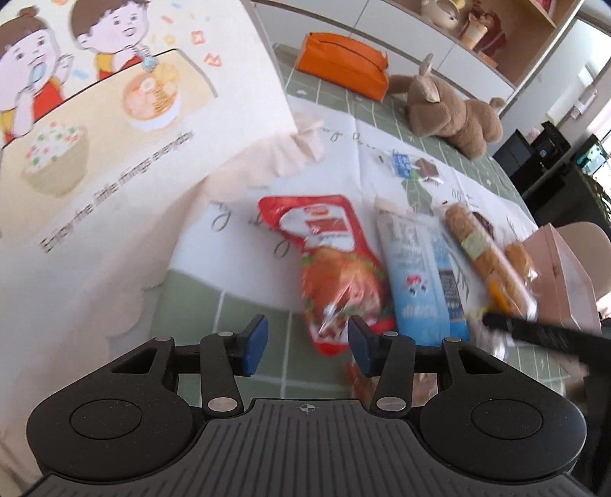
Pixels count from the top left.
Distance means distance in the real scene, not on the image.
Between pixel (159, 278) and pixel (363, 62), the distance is 432 millimetres.
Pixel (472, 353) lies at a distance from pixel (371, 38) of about 1284 millimetres.
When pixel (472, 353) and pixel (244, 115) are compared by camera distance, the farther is pixel (244, 115).
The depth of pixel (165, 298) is 151 millimetres.
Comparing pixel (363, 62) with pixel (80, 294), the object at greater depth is pixel (363, 62).
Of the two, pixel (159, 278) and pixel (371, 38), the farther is pixel (371, 38).
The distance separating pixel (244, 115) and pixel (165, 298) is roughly 150 millimetres.
